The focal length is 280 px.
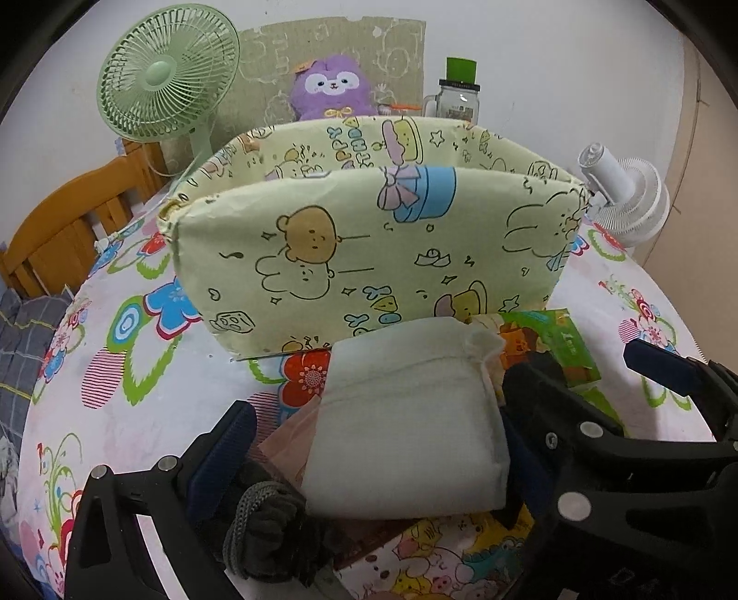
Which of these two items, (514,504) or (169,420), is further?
(169,420)

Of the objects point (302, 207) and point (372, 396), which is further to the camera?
point (372, 396)

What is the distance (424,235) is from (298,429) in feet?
0.324

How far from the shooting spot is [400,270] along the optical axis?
0.117 m

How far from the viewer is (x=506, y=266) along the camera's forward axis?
12.6cm

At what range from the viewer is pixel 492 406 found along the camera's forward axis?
0.303 ft

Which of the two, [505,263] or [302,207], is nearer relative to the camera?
[302,207]

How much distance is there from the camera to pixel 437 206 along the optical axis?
9.5cm

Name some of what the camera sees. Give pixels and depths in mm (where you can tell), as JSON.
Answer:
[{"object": "purple plush", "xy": [332, 88], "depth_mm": 337}, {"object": "wooden chair", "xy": [69, 231]}, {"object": "pale green cartoon-print fabric bin", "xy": [369, 240], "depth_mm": 101}, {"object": "green fan", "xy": [166, 74]}]

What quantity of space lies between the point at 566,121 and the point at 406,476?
0.856m

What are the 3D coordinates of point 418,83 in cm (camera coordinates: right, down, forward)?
(9.3, -48.2, 41.5)

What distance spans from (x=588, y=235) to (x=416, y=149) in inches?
9.33

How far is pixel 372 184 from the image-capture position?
0.085 m

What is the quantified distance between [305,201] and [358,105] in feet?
1.355

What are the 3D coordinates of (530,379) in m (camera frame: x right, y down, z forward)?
(0.054, 0.019, 0.085)

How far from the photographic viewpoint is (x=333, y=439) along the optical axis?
0.322ft

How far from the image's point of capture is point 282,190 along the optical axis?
8.1 centimetres

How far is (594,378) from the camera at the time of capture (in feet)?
0.378
